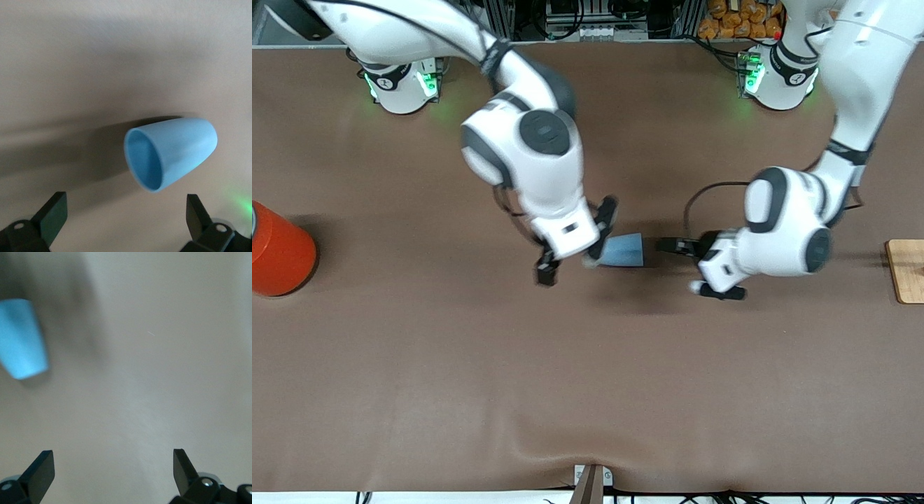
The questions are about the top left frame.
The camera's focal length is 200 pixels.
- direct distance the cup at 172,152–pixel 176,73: 0.106 m
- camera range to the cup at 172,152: 0.199 m
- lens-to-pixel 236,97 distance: 0.323 m
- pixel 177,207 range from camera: 0.376 m
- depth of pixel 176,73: 0.249 m
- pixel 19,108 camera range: 0.188 m
